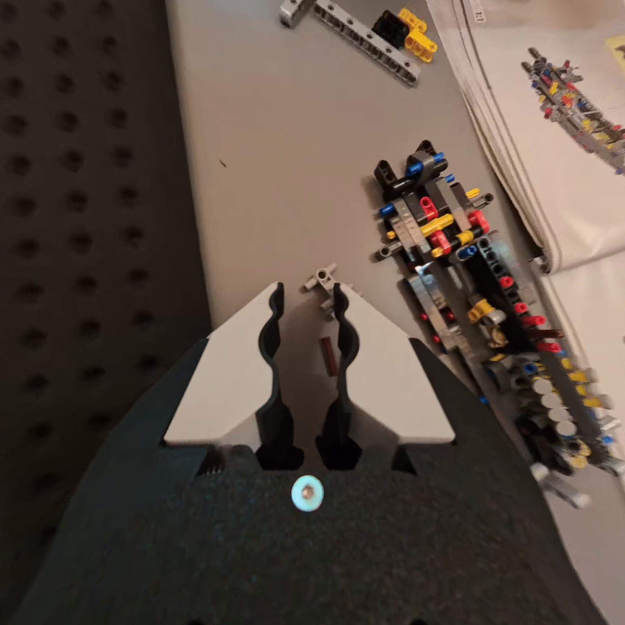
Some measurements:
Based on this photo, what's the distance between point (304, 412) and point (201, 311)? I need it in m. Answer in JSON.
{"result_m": 0.082}
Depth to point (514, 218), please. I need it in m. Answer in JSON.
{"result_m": 0.190}
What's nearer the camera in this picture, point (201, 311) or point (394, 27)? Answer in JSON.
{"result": "point (201, 311)"}
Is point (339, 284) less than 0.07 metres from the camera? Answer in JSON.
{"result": false}
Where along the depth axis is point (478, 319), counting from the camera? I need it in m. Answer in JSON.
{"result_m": 0.162}
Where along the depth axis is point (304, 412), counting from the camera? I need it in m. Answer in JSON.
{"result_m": 0.154}
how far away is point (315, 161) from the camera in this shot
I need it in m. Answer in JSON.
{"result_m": 0.174}
